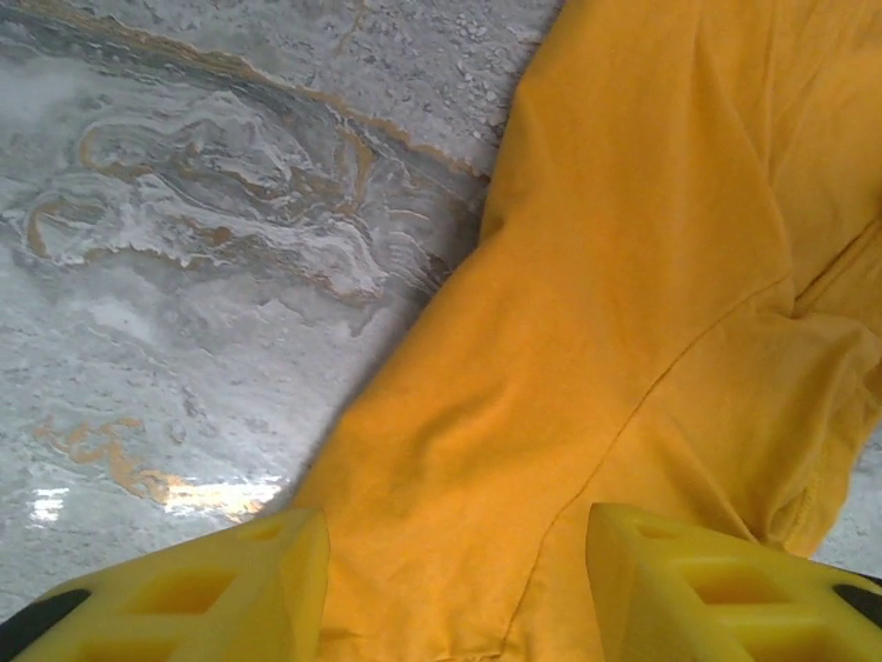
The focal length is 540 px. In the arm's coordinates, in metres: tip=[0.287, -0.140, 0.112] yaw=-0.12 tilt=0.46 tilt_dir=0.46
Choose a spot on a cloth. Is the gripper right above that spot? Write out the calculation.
Cloth: pixel (653, 341)
Going straight down, the gripper lands at: (344, 382)
Offset right in the image: about 0.123 m
Offset up in the image: about 0.005 m
Image right, in the arm's axes = (cos(yaw), sin(yaw)) = (cos(-0.12), sin(-0.12)) = (0.993, -0.120)
Image up, in the arm's axes = (-sin(yaw), cos(yaw)) = (0.120, 0.993)
Move = offset right * image right + offset up * image up = 0.123 * (0.993, -0.120) + 0.005 * (0.120, 0.993) = (0.123, -0.010) m
Goal = tip + move = (0.287, -0.140) + (0.123, -0.010) = (0.410, -0.150) m
Distance to move = sqrt(0.123^2 + (-0.010)^2) = 0.123 m
Lined up (within 0.02 m)? 0.123 >= 0.02, so no
